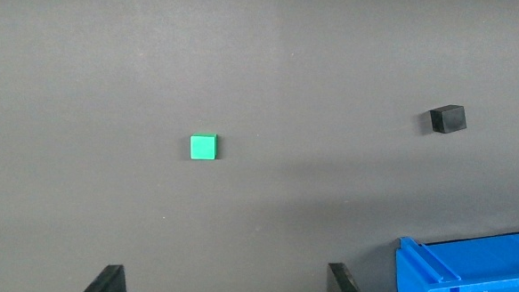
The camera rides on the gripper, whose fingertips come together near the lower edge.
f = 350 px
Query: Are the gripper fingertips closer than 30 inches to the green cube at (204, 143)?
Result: Yep.
